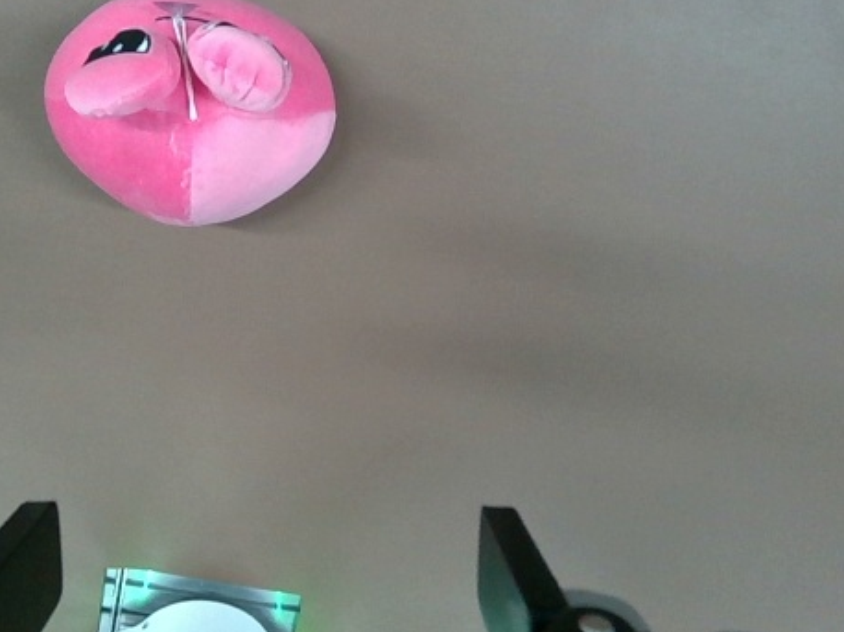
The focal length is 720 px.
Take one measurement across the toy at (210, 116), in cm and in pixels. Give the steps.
Physical size ~ 16.8 cm
Endpoints: (76, 27), (301, 177)
Apparent size = sqrt((301 - 76)**2 + (177 - 27)**2) = 270 px
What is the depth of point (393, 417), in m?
0.641
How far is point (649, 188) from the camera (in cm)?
57.4
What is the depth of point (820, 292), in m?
0.610
